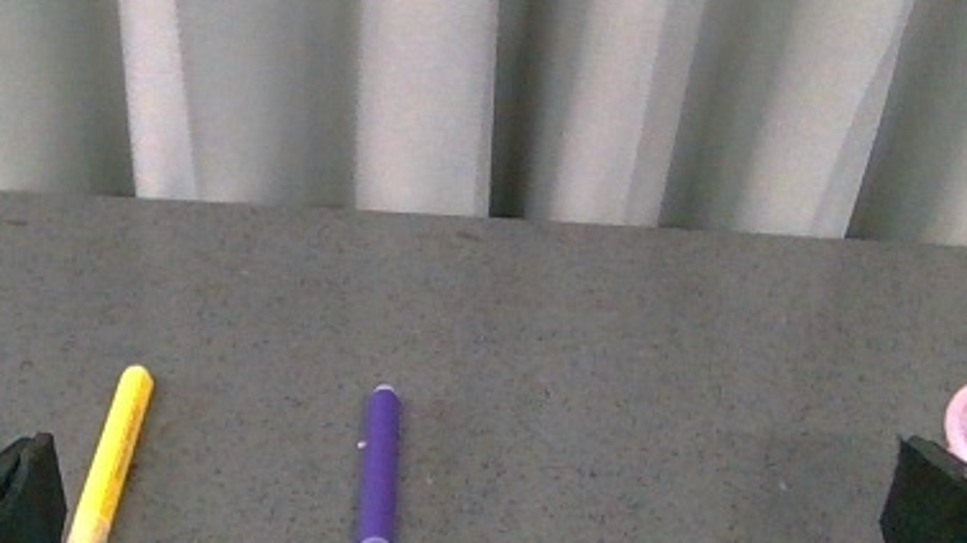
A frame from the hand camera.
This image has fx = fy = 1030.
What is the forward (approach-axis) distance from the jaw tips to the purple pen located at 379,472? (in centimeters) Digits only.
26.5

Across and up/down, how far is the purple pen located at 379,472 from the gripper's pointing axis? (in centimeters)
0.4 left and 23.4 down

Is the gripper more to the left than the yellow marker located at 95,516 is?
No

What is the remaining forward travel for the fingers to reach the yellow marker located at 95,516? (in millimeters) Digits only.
233

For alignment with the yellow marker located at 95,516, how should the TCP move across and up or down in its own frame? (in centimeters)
12.1 left and 22.9 down

